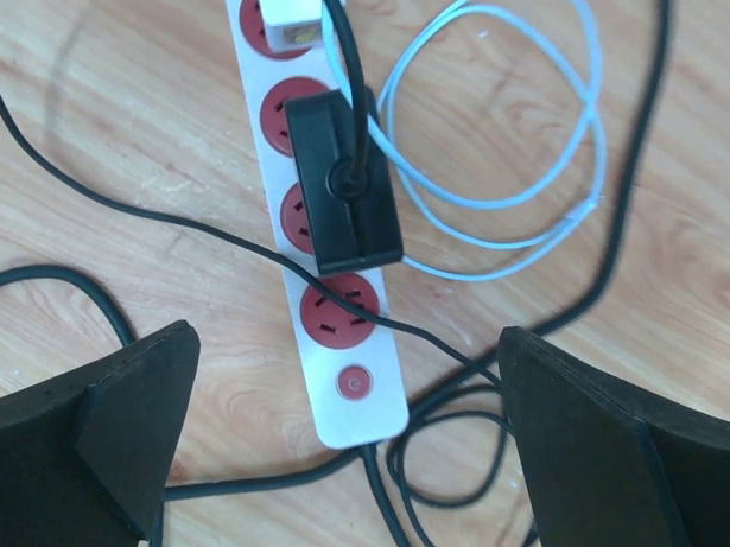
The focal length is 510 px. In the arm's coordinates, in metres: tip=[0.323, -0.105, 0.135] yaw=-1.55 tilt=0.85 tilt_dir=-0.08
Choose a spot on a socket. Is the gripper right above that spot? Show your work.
Socket: pixel (337, 329)
Spot straight below the gripper: (331, 304)
Gap right in the image: about 0.004 m
Gap up in the image: about -0.012 m
Image right, in the arm's axes = (cos(yaw), sin(yaw)) = (cos(-1.55), sin(-1.55)) = (0.021, -1.000)
Image up, in the arm's axes = (-sin(yaw), cos(yaw)) = (1.000, 0.021)
Move = gap right * image right + gap up * image up = 0.004 * (0.021, -1.000) + (-0.012) * (1.000, 0.021) = (-0.012, -0.004) m
New position = tip + move = (0.323, -0.105) + (-0.012, -0.004) = (0.311, -0.109) m
Length of the move = sqrt((-0.012)^2 + (-0.004)^2) = 0.013 m
Lined up (within 0.02 m)? 0.013 < 0.02, so yes
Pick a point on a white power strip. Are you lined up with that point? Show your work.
White power strip: pixel (351, 375)
Spot straight below the gripper: (331, 304)
Gap right in the image: about 0.010 m
Gap up in the image: about -0.034 m
Image right, in the arm's axes = (cos(yaw), sin(yaw)) = (cos(-1.55), sin(-1.55)) = (0.021, -1.000)
Image up, in the arm's axes = (-sin(yaw), cos(yaw)) = (1.000, 0.021)
Move = gap right * image right + gap up * image up = 0.010 * (0.021, -1.000) + (-0.034) * (1.000, 0.021) = (-0.034, -0.011) m
New position = tip + move = (0.323, -0.105) + (-0.034, -0.011) = (0.289, -0.116) m
Length of the move = sqrt((-0.034)^2 + (-0.011)^2) = 0.036 m
Lined up (within 0.02 m)? 0.036 >= 0.02, so no
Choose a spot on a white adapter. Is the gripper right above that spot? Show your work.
White adapter: pixel (296, 5)
Spot straight below the gripper: (331, 304)
Gap right in the image: about -0.017 m
Gap up in the image: about 0.117 m
Image right, in the arm's axes = (cos(yaw), sin(yaw)) = (cos(-1.55), sin(-1.55)) = (0.021, -1.000)
Image up, in the arm's axes = (-sin(yaw), cos(yaw)) = (1.000, 0.021)
Move = gap right * image right + gap up * image up = -0.017 * (0.021, -1.000) + 0.117 * (1.000, 0.021) = (0.117, 0.019) m
New position = tip + move = (0.323, -0.105) + (0.117, 0.019) = (0.440, -0.086) m
Length of the move = sqrt(0.117^2 + 0.019^2) = 0.119 m
Lined up (within 0.02 m)? 0.119 >= 0.02, so no
